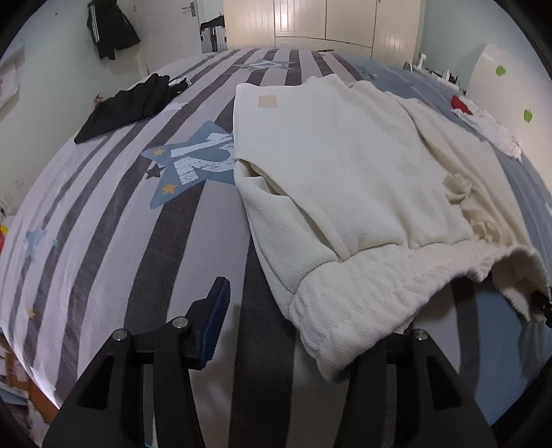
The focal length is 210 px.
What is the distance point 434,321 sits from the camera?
5.31 inches

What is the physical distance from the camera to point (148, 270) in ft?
0.54

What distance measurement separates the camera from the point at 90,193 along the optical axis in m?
0.23

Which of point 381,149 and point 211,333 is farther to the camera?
point 381,149

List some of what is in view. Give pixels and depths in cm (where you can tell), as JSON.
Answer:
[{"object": "cream knit sweatshirt", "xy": [338, 165], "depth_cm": 18.9}, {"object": "dark jacket", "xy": [110, 31]}, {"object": "striped bed sheet", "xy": [114, 214], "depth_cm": 20.1}, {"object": "black garment", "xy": [127, 107], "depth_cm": 34.5}]

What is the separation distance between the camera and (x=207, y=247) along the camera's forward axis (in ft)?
0.58

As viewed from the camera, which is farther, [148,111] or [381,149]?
[148,111]

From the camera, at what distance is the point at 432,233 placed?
0.14 meters

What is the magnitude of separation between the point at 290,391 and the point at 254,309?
6.8cm

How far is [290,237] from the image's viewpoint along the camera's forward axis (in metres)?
0.13

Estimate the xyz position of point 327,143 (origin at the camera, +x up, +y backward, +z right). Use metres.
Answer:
(0.089, -0.211, 0.060)

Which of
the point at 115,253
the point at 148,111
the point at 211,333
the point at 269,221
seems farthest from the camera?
the point at 148,111

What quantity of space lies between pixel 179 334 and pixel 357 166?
197 mm

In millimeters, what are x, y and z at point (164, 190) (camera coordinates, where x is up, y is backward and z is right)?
(42, -218, -122)

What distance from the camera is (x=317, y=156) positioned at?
197 millimetres

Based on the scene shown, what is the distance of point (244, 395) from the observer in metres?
0.11

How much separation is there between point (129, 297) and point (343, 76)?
67.9cm

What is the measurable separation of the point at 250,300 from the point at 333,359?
0.09m
